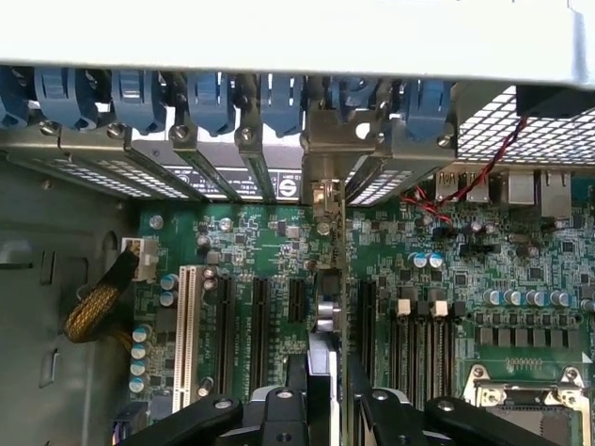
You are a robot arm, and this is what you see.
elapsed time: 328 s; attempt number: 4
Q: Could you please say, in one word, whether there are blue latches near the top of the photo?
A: Yes
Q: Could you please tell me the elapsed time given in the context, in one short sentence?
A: The elapsed time is 328 s.
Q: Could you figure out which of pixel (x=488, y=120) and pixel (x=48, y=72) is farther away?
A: pixel (x=488, y=120)
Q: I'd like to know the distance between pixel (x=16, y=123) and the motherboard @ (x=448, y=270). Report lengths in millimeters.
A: about 214 mm
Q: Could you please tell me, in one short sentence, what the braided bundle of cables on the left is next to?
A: The braided bundle of cables is next to the grey metal side wall of the case.
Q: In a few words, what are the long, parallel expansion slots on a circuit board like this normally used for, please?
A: Plugging in expansion cards
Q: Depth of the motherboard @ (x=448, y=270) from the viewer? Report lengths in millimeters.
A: about 220 mm
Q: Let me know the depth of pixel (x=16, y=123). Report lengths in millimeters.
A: about 108 mm
